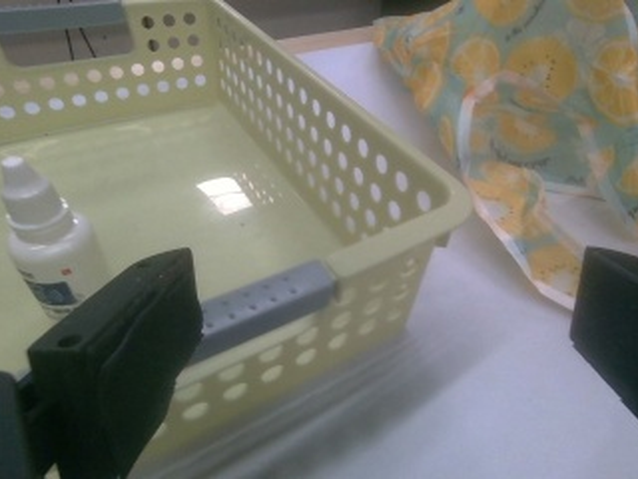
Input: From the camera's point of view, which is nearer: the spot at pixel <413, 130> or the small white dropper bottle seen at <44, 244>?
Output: Pretty sure it's the small white dropper bottle seen at <44, 244>.
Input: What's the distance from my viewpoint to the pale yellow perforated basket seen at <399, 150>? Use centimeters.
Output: Depth: 18.3 centimeters.
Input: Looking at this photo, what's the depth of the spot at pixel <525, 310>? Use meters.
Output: It's 0.226 meters away.
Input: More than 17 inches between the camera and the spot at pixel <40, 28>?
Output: no
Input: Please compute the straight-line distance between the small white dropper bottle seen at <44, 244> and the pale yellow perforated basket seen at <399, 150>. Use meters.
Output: It's about 0.145 meters.
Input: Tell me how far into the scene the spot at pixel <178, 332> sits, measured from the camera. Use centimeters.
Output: I'd say 8.2 centimeters.
